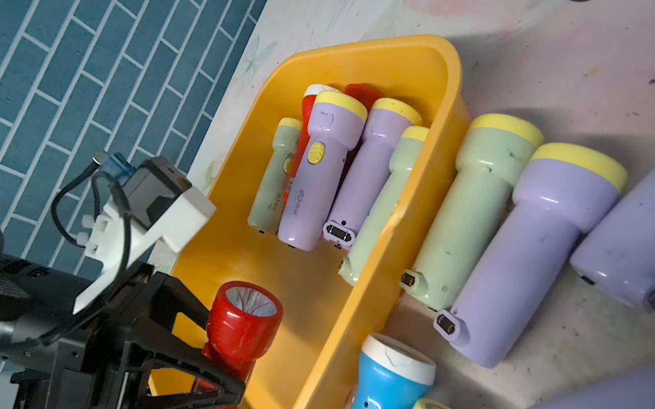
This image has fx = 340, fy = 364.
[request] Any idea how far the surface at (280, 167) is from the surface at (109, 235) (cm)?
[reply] It comes to 20.8 cm.
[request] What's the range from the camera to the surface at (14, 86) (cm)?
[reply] I'd estimate 50.4 cm.
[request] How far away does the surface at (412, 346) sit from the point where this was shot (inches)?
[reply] It's about 9.6 in away.
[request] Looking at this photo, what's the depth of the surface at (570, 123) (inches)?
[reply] 9.7 in, roughly.
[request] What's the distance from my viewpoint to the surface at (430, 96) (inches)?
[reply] Its depth is about 11.6 in.
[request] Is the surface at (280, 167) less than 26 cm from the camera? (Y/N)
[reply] N
